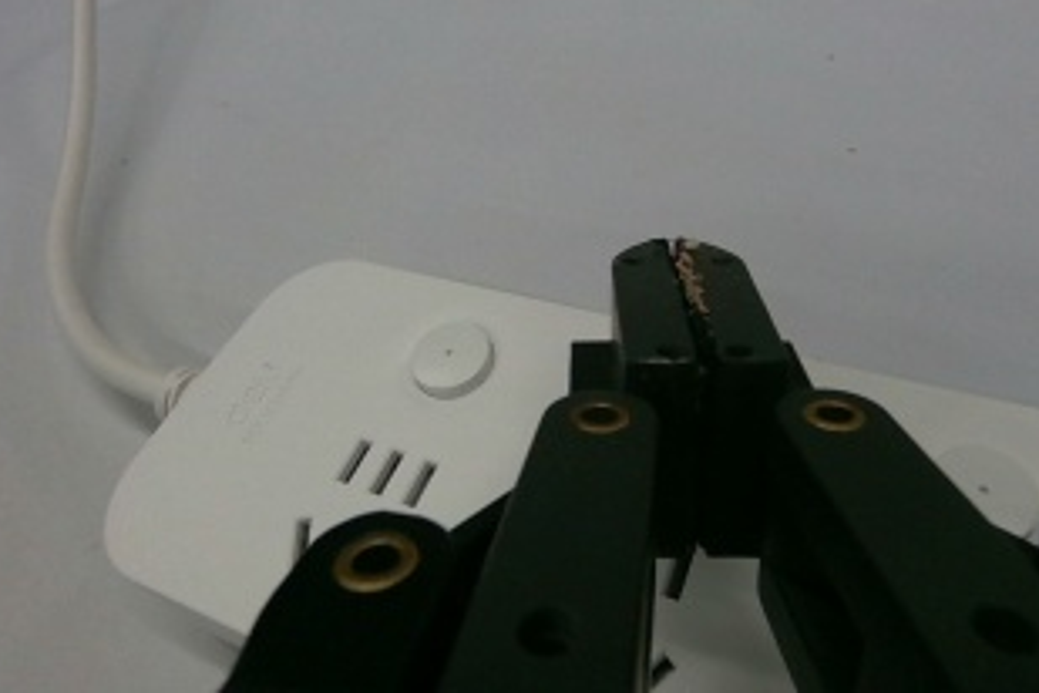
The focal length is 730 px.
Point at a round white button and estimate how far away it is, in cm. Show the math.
Location: (452, 358)
Edges: (411, 359), (492, 359)
Apparent span = 492 - 411 = 81 px
Actual span: about 1.5 cm
Distance from the camera = focal length * actual span / apparent span = 730 * 1.5 / 81 = 13.5 cm
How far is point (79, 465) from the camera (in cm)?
16.7
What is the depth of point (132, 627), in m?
0.140
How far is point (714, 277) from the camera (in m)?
0.098
